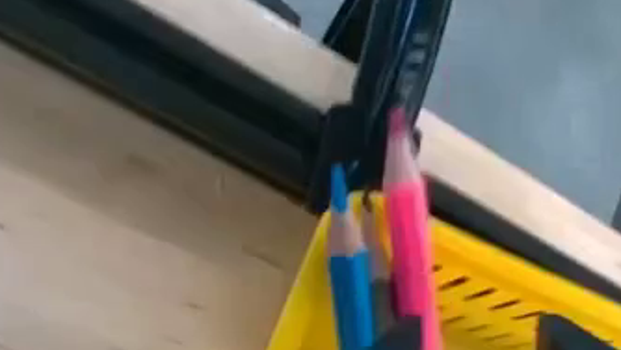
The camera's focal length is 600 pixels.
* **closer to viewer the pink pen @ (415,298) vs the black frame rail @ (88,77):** pink pen
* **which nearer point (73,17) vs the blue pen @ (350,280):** blue pen @ (350,280)
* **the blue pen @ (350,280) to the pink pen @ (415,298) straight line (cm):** 1.3
